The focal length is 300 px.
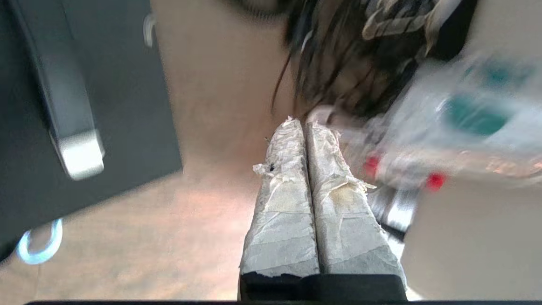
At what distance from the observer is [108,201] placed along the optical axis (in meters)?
0.420

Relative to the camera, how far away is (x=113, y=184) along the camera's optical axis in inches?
16.35

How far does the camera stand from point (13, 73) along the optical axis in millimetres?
314

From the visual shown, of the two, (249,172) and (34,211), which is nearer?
(34,211)

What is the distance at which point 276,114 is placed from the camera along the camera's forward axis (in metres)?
0.556

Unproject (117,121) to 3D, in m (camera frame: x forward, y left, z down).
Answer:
(0.394, 0.201, -0.041)

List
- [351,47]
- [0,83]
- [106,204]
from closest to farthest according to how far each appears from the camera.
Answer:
[0,83] → [106,204] → [351,47]

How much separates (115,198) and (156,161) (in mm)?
75

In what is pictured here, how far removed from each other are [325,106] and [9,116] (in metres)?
0.490

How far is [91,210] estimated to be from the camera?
415mm

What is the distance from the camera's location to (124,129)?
1.321ft

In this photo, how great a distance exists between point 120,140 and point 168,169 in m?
0.085

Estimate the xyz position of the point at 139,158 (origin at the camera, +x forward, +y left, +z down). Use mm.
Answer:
(427, 186, 8)

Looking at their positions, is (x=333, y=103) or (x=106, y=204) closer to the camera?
(x=106, y=204)

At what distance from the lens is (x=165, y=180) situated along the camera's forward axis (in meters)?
0.474

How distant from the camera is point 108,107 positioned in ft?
1.252

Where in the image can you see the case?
(71, 96)

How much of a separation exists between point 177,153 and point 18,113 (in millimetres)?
194
